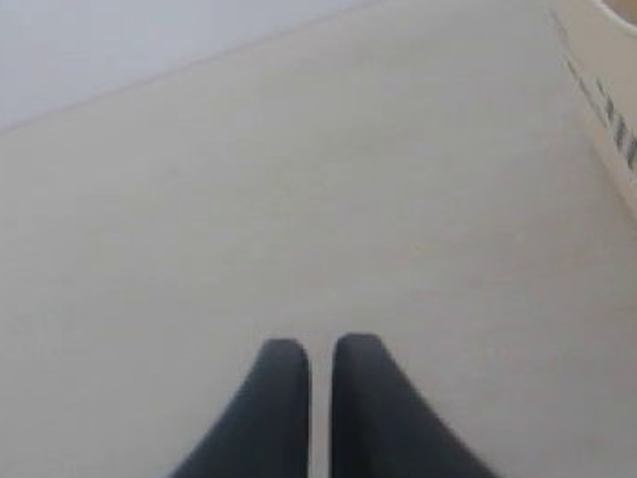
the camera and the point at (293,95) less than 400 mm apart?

No

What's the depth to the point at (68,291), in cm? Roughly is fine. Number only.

52

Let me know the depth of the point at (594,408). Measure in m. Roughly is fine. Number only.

0.33

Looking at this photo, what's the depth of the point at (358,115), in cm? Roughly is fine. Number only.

55

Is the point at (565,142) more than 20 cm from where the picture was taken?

Yes

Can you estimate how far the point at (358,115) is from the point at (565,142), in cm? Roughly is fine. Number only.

14

